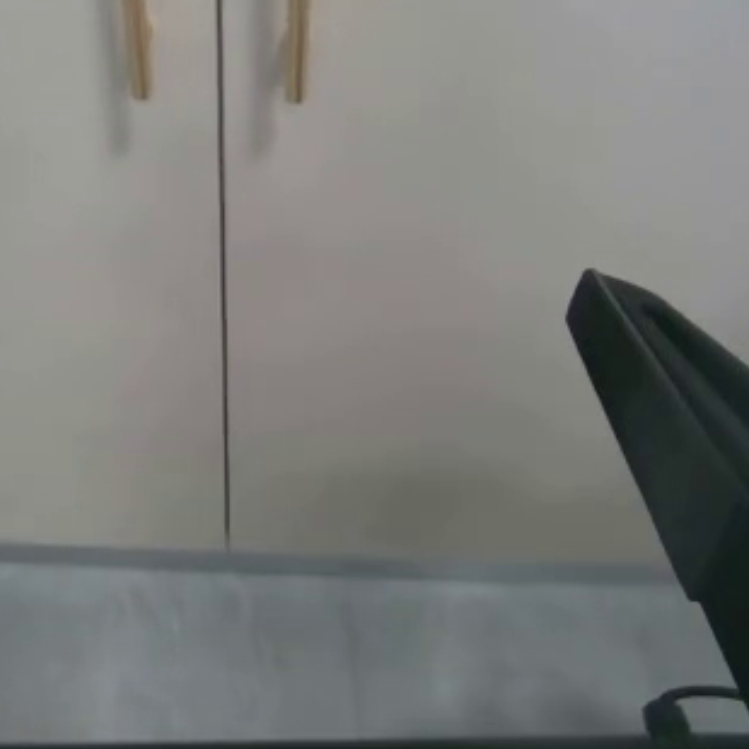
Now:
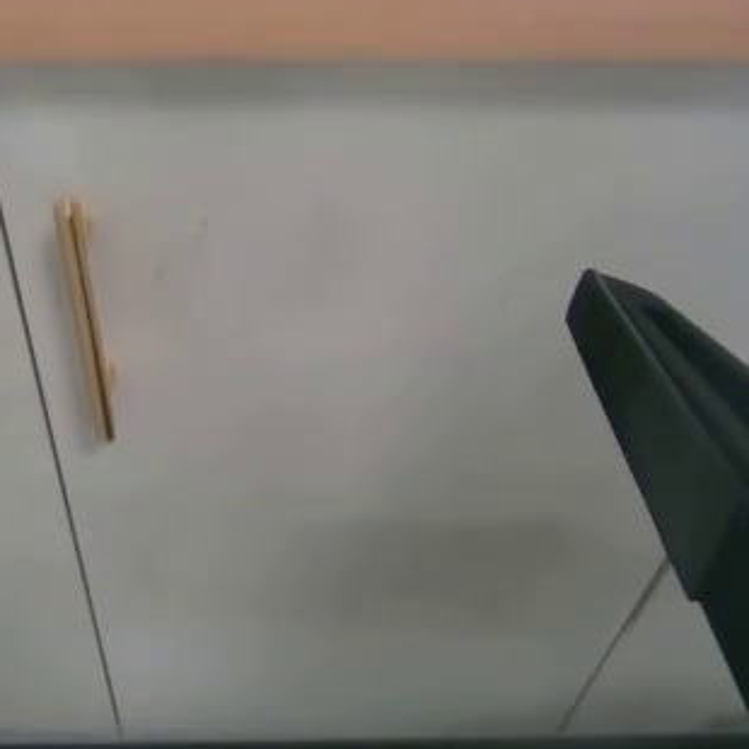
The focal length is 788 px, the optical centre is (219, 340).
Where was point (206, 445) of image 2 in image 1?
[390, 130]
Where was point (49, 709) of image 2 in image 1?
[159, 518]
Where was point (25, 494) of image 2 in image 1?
[192, 200]
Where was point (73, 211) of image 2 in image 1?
out of view
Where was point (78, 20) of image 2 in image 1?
out of view
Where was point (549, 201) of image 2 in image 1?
out of view
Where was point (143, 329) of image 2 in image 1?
out of view
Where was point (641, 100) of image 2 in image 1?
out of view
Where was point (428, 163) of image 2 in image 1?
out of view
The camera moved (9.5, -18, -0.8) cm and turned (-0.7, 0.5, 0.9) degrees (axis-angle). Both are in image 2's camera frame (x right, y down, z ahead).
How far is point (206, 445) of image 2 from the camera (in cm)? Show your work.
In image 1: (390, 130)
Lens distortion: small
Without the rotation = (390, 130) rotated by (0.7, -0.5, -0.9) degrees = (380, 117)
Shift in y = 117 - 445 = -328 px
Pixels from centre = 117 - 340 = -223 px
Depth = (focal length * move down - pixels from centre * move ahead) / shift = (788 * (-18) - (-223) * (-0.8)) / (-328) = (-14184 - 178.4) / (-328) = -14362.4 / (-328) = 43.8 cm
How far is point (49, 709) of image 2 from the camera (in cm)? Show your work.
In image 1: (159, 518)
Lens distortion: small
Without the rotation = (159, 518) rotated by (0.7, -0.5, -0.9) degrees = (155, 509)
Shift in y = 509 - 709 = -200 px
Pixels from centre = 509 - 340 = 169 px
Depth = (focal length * move down - pixels from centre * move ahead) / shift = (788 * (-18) - 169 * (-0.8)) / (-200) = (-14184 - (-135.2)) / (-200) = -14048.8 / (-200) = 70.2 cm
